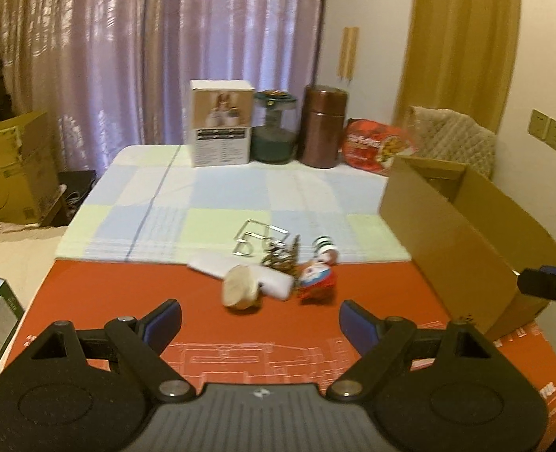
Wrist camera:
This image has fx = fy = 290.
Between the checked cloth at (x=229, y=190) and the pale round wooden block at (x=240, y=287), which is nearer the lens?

the pale round wooden block

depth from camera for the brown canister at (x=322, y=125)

0.660 m

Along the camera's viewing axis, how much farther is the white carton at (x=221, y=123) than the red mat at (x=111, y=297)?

0.272 m

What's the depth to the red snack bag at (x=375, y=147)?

0.711 m

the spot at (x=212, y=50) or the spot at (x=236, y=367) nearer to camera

the spot at (x=236, y=367)

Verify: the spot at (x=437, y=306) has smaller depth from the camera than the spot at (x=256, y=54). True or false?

true

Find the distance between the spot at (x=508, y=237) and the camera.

0.443 m

